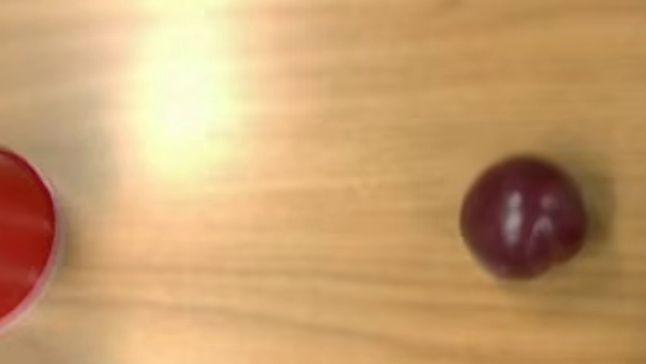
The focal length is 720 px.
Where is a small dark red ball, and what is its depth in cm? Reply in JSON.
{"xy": [525, 217], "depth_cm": 27.8}
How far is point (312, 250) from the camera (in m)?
0.326
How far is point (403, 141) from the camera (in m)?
0.333
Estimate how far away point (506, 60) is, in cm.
33.7
